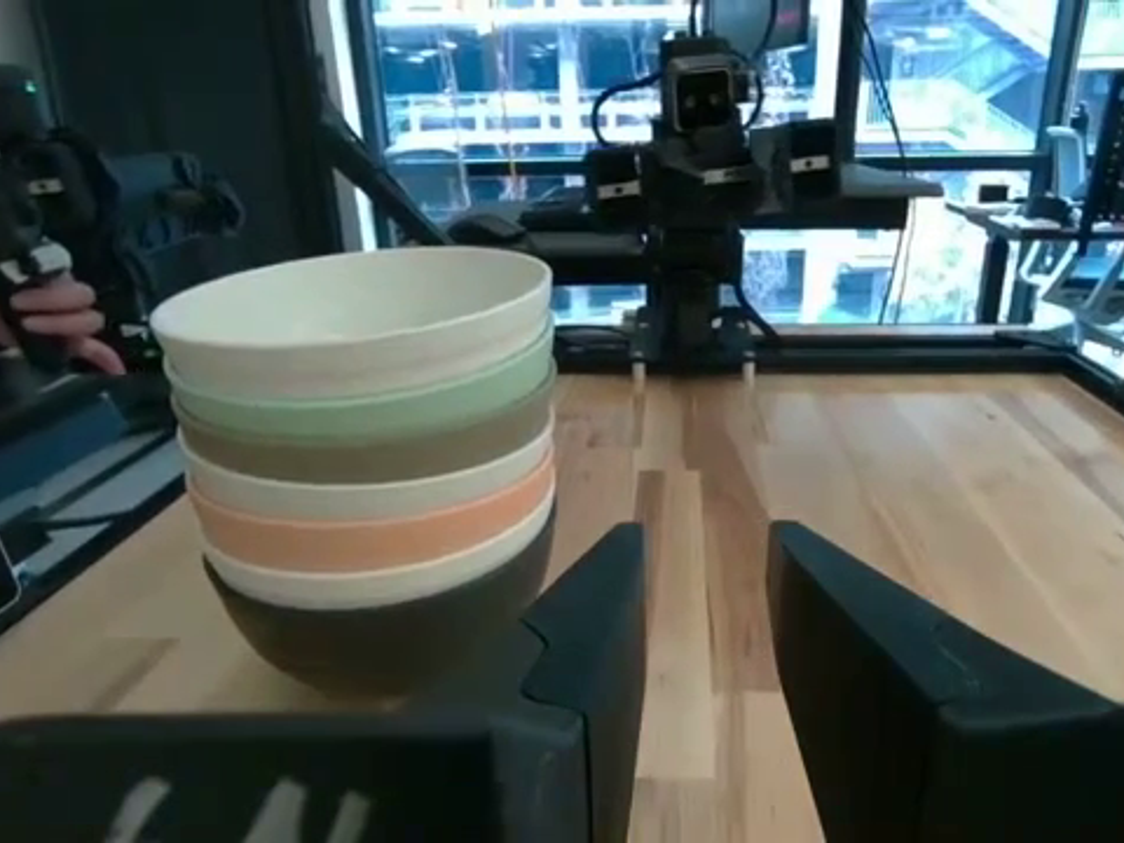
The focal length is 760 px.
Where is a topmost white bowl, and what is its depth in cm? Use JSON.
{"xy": [305, 352], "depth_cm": 23.5}
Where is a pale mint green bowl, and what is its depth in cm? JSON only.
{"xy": [446, 406], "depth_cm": 26.2}
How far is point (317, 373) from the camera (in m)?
0.238
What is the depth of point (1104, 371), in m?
0.707
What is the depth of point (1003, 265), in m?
2.604
